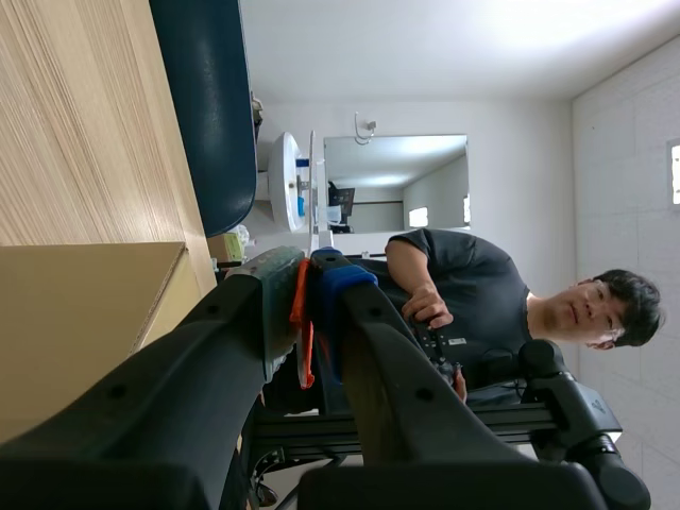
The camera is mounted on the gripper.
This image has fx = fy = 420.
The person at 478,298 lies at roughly 1.1 meters from the camera.
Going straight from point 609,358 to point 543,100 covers 1.7 meters.
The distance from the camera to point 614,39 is 1.9 meters.
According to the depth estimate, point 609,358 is 2.4 meters from the camera.
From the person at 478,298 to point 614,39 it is 1.7 meters.
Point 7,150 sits 0.2 meters from the camera.
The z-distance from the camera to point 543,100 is 2.7 meters.
